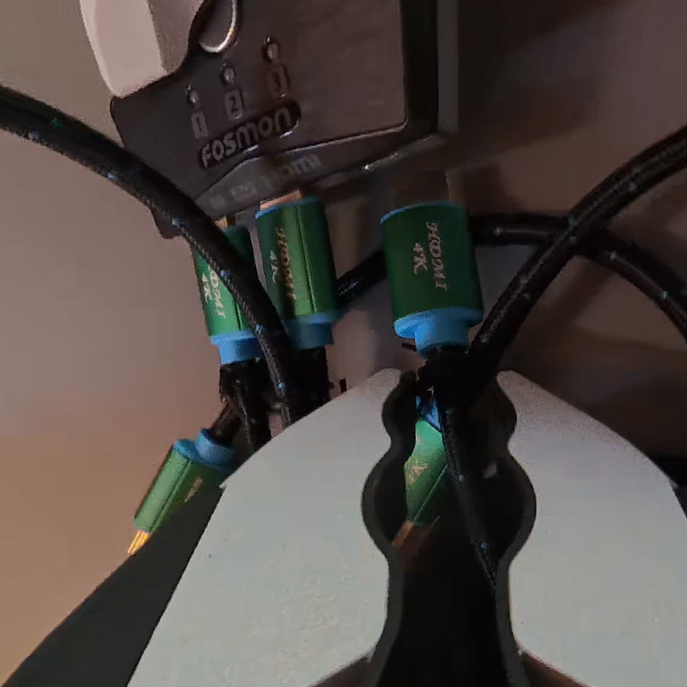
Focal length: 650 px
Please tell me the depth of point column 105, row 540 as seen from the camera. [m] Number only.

0.218

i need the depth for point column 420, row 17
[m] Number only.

0.125

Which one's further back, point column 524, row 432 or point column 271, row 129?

point column 271, row 129

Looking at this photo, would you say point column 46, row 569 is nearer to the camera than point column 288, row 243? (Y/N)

N

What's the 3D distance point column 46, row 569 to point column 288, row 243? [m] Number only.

0.153

